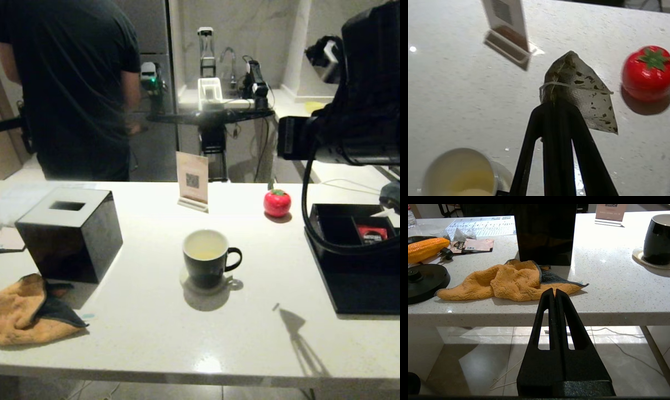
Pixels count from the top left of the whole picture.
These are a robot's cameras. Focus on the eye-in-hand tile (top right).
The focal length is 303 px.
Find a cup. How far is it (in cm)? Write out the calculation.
Position in the image: (458, 191)
Opposite edges: (422, 195), (495, 175)
Span in pixels = sqrt((495 - 422)^2 + (195 - 175)^2) = 76 px
Actual span: about 8.4 cm
Distance = focal length * actual span / span in pixels = 303 * 8.4 / 76 = 33.5 cm
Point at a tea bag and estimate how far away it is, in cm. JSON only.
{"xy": [579, 92], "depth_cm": 14.2}
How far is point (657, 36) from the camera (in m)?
0.496
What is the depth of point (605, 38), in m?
0.508
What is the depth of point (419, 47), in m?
0.539
